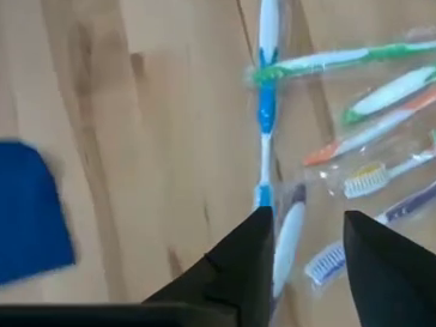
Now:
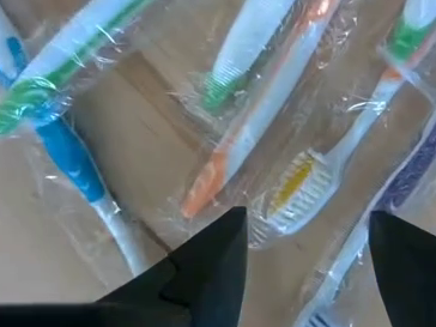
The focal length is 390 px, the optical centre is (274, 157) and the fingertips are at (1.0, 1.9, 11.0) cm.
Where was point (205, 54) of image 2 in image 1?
[352, 99]
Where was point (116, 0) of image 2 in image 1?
[330, 58]
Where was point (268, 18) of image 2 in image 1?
[388, 99]
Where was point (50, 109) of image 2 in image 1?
[274, 84]
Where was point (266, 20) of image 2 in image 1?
[387, 99]
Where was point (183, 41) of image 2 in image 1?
[343, 88]
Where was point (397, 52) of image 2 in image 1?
out of view
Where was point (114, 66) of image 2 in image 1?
[307, 82]
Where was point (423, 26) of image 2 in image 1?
out of view
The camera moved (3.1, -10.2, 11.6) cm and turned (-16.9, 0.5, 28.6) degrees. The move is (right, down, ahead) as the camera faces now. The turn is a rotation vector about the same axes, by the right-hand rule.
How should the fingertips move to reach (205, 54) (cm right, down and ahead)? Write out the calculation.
Match in image 1: (352, 99)
Lens distortion: small
With the camera's turn undone = (352, 99) rotated by (16.9, -0.5, -28.6) degrees = (285, -57)
Shift in y = -57 − 54 = -111 px
Pixels from centre = -57 − 157 = -214 px
Depth = (focal length × move down − pixels from centre × move ahead) / shift = (390 × (-10.2) − (-214) × 11.6) / (-111) = (-3978 − (-2482.4)) / (-111) = -1495.6 / (-111) = 13.5 cm
Right of the camera = (x − centre x) × depth / focal length = (205 − 274) × 13.5 / 390 = -2.4 cm
Down from the camera = (y − centre y) × depth / focal length = (54 − 157) × 13.5 / 390 = -3.6 cm
Offset = (right, down, depth) − fingertips = (-2.4, -3.6, 13.5) − (1.0, 1.9, 11.0) = (-3.4, -5.5, 2.5) cm
Between the fingers? no
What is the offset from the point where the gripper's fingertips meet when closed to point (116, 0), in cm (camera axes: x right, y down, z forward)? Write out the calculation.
Match in image 1: (330, 58)
Lens distortion: small
With the camera's turn undone = (330, 58) rotated by (16.9, -0.5, -28.6) degrees = (242, -91)
Shift in x = 242 − 116 = 126 px
Pixels from centre = 242 − 274 = -32 px
Depth = (focal length × move right − pixels from centre × move ahead) / shift = (390 × 3.1 − (-32) × 11.6) / 126 = (1209 − (-371.2)) / 126 = 1580.2 / 126 = 12.5 cm
Right of the camera = (x − centre x) × depth / focal length = (116 − 274) × 12.5 / 390 = -5.1 cm
Down from the camera = (y − centre y) × depth / focal length = (0 − 157) × 12.5 / 390 = -5.0 cm
Offset = (right, down, depth) − fingertips = (-5.1, -5.0, 12.5) − (1.0, 1.9, 11.0) = (-6.1, -6.9, 1.5) cm
Between the fingers? no
